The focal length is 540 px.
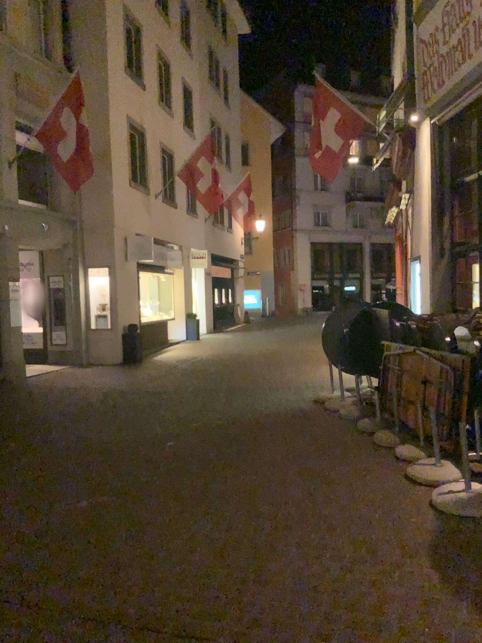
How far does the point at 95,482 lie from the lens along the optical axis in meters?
4.59

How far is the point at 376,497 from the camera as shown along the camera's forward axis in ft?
12.3

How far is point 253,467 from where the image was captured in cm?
464

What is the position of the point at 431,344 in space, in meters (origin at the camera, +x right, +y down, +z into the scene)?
(1.69, 0.26, 4.73)

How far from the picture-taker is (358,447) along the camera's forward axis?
193 inches

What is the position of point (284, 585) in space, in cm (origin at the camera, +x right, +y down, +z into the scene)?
(23, 140, 277)

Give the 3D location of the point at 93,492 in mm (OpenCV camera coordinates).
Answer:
(-1198, 1448, 4367)

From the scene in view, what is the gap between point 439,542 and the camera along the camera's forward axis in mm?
3041

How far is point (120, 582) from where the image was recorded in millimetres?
2959

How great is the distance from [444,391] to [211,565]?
2432 mm

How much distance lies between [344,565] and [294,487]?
1.20 m

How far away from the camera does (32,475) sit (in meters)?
4.93

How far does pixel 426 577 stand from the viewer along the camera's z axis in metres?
2.70

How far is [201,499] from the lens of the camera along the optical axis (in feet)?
13.2

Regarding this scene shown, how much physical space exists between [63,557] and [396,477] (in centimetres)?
243
